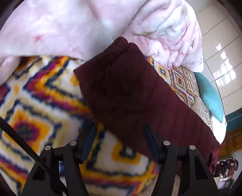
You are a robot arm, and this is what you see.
Looking at this photo, what's the depth of the point at (131, 102)?

roughly 13.6cm

Looking at this photo, what's the depth of the point at (178, 54)?

roughly 23.7cm

Looking at this photo, what's the depth of the point at (76, 125)?

roughly 10.2cm

Looking at this photo, what's the depth of the point at (71, 58)?

roughly 12.8cm

Looking at this photo, what's the depth of the point at (113, 160)?

roughly 10.6cm

Looking at this photo, what's the depth of the point at (117, 156)?

roughly 11.0cm

How much distance separates the camera from the point at (74, 50)?

roughly 12.0cm

Tell me the distance between the point at (113, 160) and the point at (131, 102).

roughly 8.6cm

